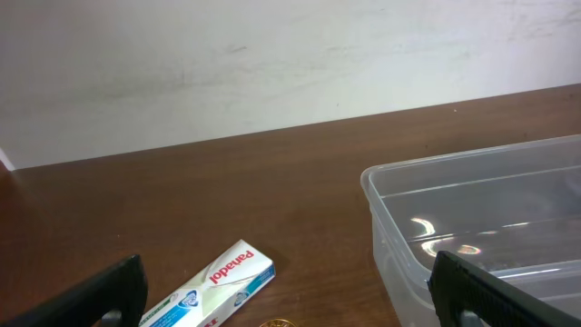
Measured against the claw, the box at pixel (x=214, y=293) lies left.
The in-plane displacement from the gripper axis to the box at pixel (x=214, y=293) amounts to 6.7 cm left and 14.1 cm down.
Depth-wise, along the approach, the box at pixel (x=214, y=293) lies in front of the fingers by 10.9 cm.
